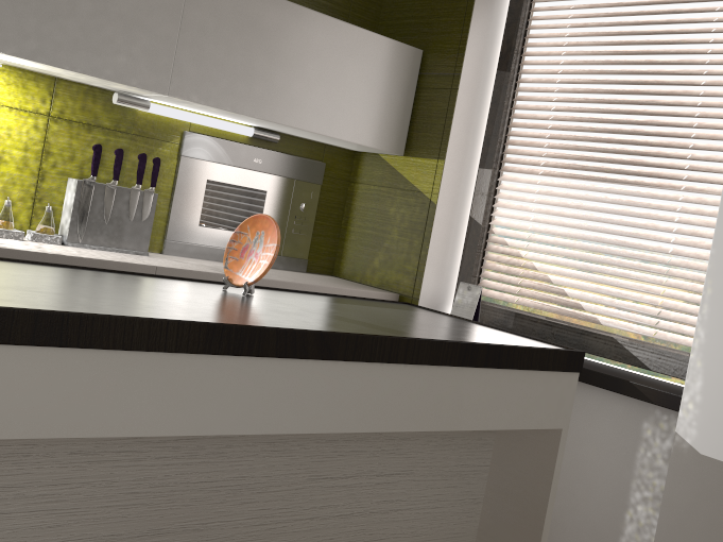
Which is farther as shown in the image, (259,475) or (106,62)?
(106,62)

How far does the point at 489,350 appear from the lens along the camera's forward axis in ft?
6.79

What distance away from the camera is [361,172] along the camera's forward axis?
401 cm

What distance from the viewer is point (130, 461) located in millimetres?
1795

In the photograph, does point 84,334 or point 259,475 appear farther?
point 259,475

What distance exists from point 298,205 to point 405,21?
2.89ft

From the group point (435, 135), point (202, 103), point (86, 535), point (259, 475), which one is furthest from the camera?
point (435, 135)

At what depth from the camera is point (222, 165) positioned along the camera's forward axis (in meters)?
3.65

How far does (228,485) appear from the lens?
1944mm

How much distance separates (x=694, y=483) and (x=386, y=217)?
171cm

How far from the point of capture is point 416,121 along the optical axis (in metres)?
3.77

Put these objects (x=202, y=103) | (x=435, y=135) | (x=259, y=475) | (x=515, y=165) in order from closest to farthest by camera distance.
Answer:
(x=259, y=475), (x=202, y=103), (x=435, y=135), (x=515, y=165)

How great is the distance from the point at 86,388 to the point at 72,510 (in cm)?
36

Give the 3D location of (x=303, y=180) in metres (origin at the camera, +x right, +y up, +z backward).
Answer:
(-0.24, 0.37, -3.89)

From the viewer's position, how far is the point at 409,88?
375cm

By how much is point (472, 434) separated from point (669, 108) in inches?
410

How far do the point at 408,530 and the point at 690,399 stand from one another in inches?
36.1

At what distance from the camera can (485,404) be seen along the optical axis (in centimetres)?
210

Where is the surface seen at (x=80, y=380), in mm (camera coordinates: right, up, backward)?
(-434, -169, -1486)

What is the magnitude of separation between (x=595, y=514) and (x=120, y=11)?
85.4 inches

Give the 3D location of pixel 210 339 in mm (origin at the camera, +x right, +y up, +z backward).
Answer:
(-255, -116, -1615)

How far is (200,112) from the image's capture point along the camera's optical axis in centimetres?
353

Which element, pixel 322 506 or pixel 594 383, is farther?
pixel 594 383
